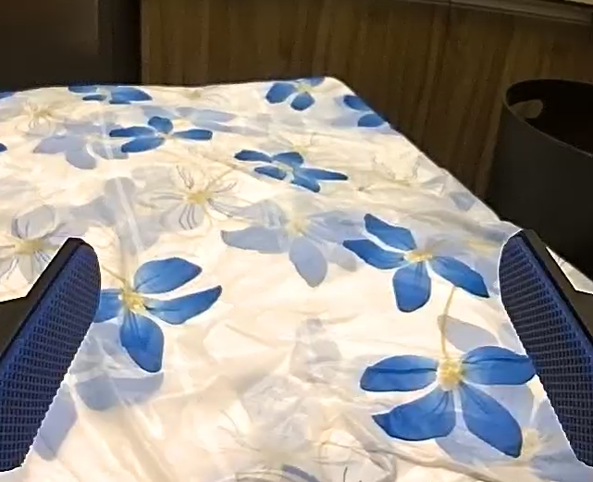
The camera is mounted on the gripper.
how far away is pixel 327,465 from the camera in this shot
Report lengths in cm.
27.6 cm
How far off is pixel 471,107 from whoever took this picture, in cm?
106.5 cm
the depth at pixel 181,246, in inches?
15.5 in
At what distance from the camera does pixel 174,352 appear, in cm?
31.8 cm
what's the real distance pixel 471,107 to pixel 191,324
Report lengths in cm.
89.2 cm
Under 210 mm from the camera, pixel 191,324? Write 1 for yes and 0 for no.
0
